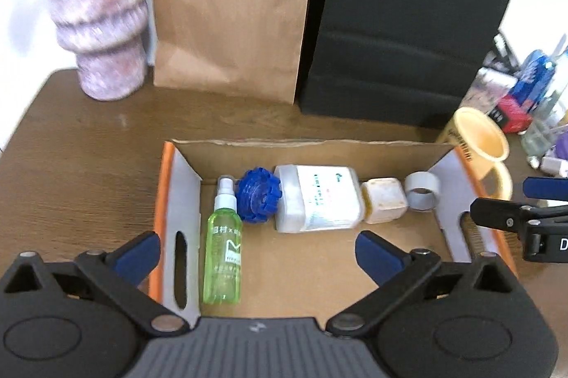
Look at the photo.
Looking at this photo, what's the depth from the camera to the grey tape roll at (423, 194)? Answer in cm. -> Somewhere near 32.1 cm.
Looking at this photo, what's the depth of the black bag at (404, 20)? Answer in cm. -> Somewhere near 31.2 cm.
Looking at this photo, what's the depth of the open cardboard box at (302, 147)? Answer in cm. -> Somewhere near 30.6 cm.
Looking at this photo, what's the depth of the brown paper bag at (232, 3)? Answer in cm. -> Somewhere near 34.6 cm.
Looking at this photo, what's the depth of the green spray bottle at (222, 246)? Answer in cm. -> Somewhere near 26.0 cm.
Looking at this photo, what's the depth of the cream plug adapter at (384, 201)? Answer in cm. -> Somewhere near 30.5 cm.
